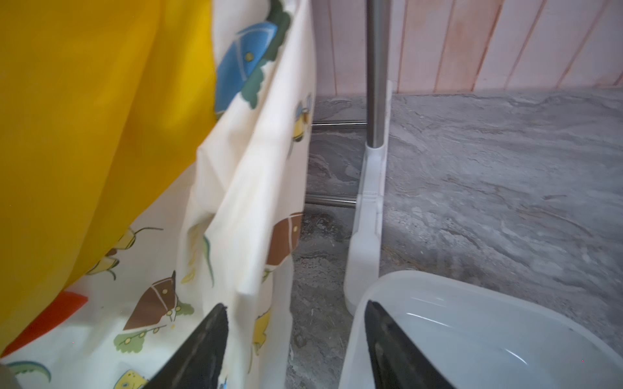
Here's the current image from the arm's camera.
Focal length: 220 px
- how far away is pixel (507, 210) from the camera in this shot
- 10.1 in.
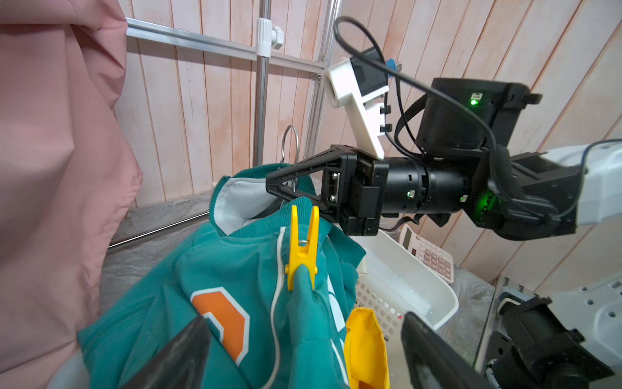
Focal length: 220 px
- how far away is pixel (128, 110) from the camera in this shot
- 19.4 in.
